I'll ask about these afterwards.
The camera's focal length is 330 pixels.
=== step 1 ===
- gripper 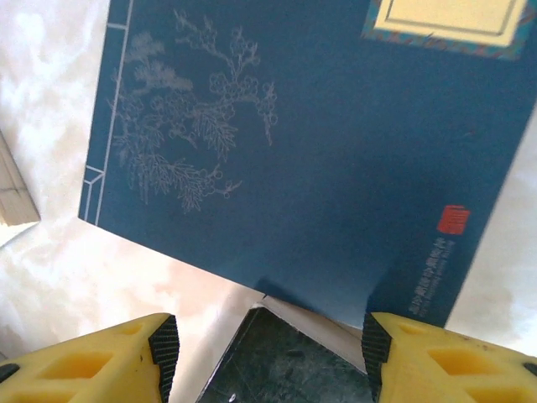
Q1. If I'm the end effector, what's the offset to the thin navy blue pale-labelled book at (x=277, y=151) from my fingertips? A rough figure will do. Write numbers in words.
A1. zero centimetres right, four centimetres up, two centimetres forward

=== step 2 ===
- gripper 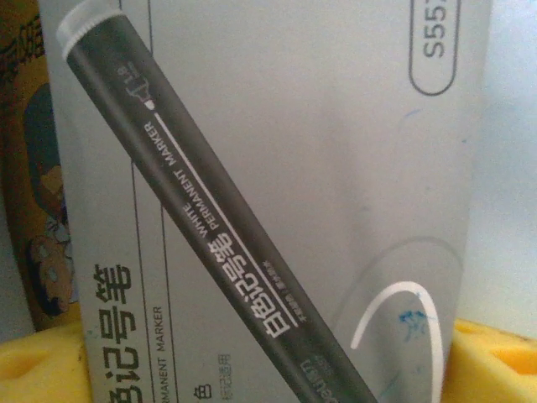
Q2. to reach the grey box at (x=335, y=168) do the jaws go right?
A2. yes

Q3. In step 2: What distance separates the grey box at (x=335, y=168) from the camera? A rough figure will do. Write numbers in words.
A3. six centimetres

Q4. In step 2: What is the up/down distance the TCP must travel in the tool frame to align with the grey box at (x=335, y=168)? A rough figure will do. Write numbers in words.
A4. five centimetres up

